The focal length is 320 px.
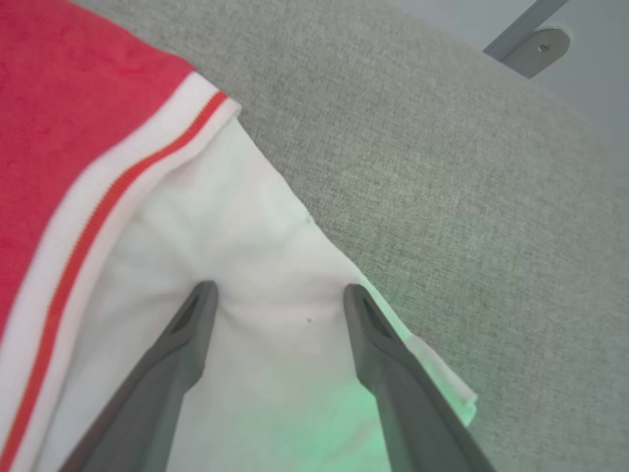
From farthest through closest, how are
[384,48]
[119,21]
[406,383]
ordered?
[384,48] > [119,21] > [406,383]

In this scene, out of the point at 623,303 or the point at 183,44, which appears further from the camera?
the point at 623,303

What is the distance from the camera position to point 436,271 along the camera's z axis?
0.378 ft

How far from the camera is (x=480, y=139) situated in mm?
133

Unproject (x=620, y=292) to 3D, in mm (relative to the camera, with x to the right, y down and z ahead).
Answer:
(130, 24, 149)

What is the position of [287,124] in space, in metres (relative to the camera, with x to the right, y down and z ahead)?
(-0.009, -0.037, 0.107)

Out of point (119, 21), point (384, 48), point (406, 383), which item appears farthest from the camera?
point (384, 48)

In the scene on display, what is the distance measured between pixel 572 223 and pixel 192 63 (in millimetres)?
161

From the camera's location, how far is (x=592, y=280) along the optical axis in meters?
0.144

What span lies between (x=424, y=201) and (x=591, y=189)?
0.090 metres

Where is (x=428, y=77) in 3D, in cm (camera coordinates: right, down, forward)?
(4.4, -6.1, 12.9)

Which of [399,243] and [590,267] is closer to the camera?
[399,243]

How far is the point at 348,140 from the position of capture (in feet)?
0.368

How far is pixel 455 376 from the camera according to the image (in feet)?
0.367

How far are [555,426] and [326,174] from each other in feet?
0.409

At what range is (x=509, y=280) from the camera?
12.6 cm

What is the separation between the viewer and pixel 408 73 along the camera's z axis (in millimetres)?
126

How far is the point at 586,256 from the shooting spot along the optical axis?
0.144m

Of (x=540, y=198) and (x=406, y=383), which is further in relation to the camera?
(x=540, y=198)

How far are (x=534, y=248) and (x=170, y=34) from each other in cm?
15.4

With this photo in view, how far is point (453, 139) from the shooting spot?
12.8 centimetres

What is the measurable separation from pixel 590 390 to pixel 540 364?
0.029m
